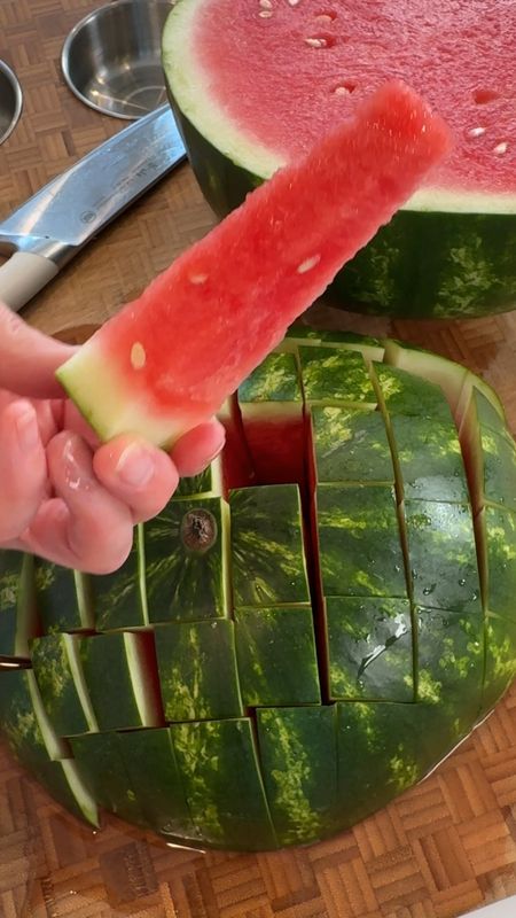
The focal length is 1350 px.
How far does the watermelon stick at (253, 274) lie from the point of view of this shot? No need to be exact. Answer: ~36 cm.
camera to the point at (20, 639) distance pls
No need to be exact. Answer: ~49 cm.
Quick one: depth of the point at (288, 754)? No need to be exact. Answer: ~47 cm.
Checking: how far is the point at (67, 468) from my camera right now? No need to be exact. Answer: ~39 cm.
